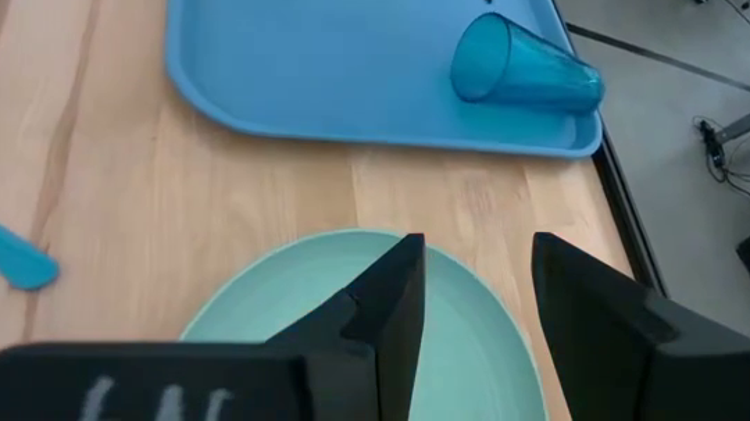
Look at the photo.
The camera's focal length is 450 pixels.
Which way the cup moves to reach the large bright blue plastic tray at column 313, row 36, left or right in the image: left.
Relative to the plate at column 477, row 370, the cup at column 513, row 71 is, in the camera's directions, 2 inches to the right, 9 inches up and 4 inches forward.
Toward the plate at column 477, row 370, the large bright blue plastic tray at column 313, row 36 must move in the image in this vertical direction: down.
